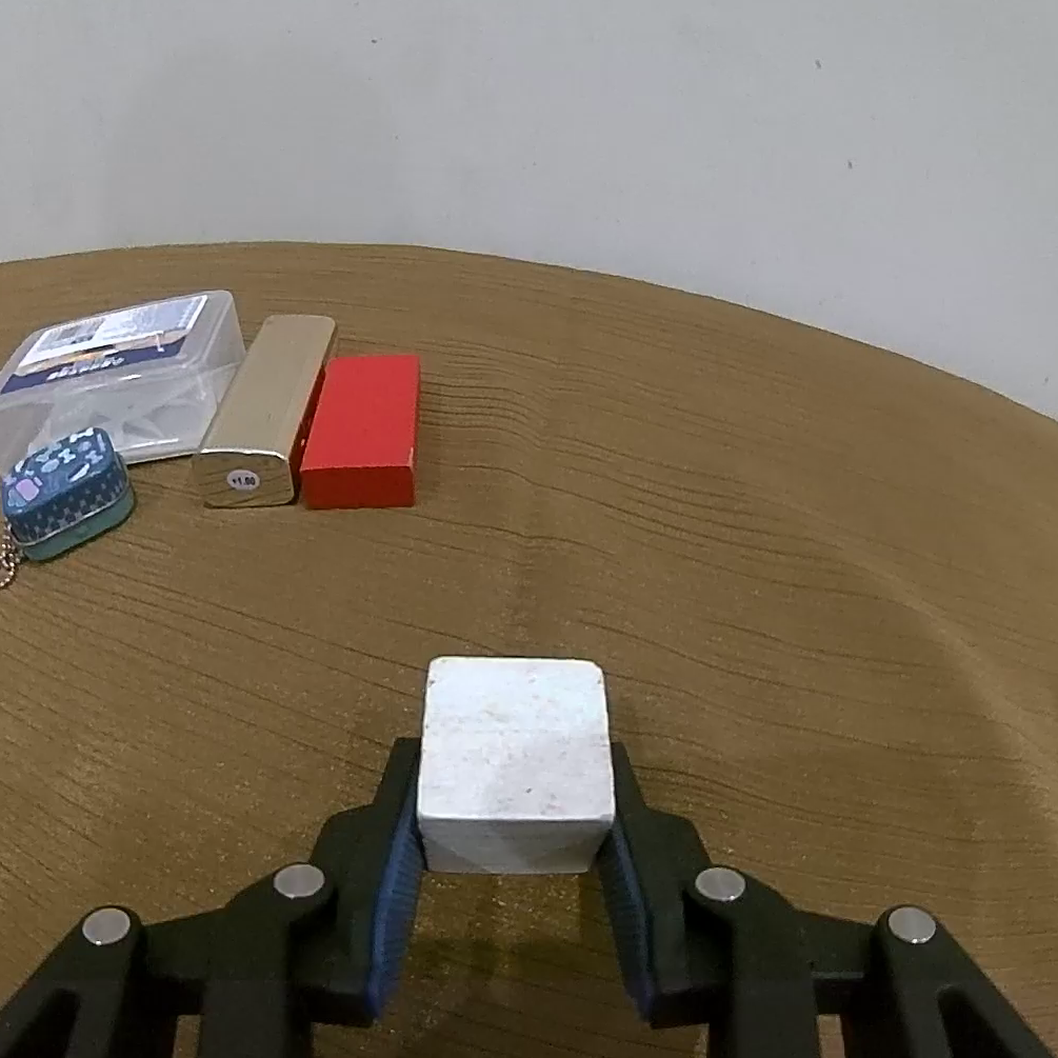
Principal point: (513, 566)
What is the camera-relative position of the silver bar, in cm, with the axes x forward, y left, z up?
16.6, 6.6, 4.0
